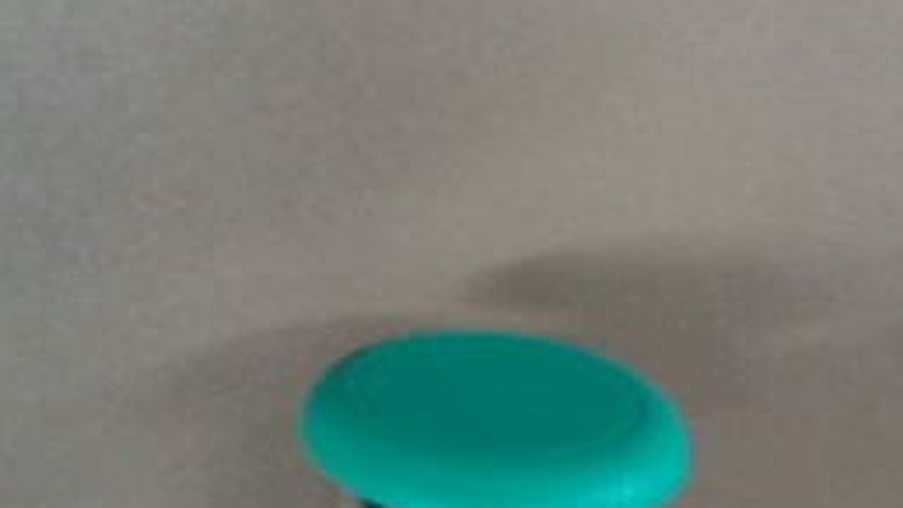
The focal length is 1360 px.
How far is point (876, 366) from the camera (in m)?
0.15
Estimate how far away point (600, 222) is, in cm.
15.3
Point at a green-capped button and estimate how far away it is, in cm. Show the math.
Location: (491, 436)
Edges: (302, 439), (684, 439)
Apparent size = 684 - 302 = 382 px
Actual size ≈ 3.8 cm
Depth = focal length * actual size / apparent size = 1360 * 3.8 / 382 = 13.5 cm
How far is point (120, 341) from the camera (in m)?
0.16
